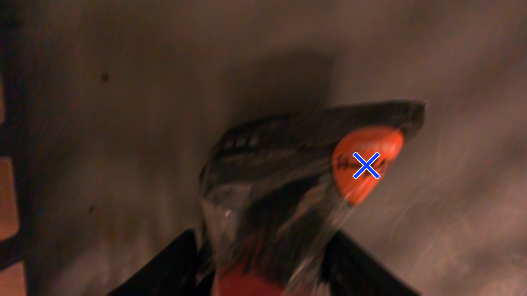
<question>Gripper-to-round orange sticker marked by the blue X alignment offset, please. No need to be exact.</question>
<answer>0.03 meters to the right, 0.04 meters up</answer>
